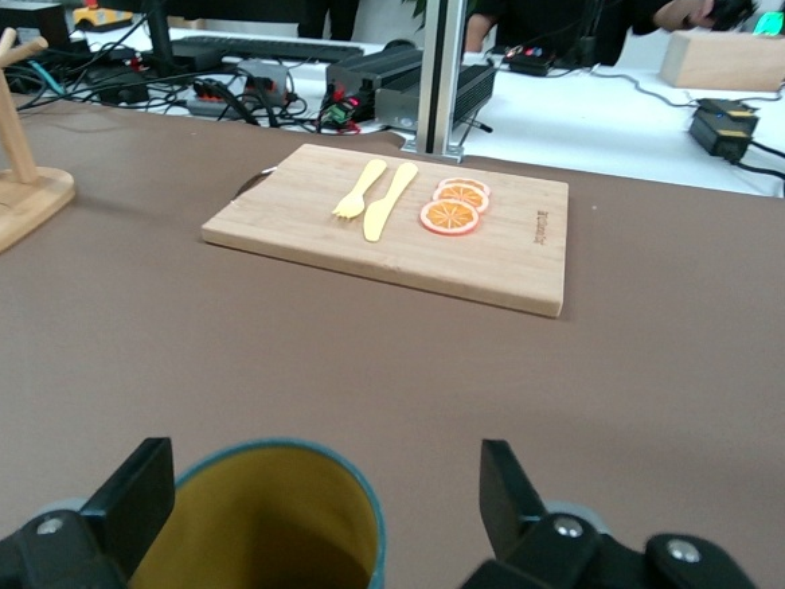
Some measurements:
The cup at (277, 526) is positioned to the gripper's left.
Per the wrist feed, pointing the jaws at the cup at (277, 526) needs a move down.
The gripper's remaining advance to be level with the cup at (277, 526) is 2.7 cm.
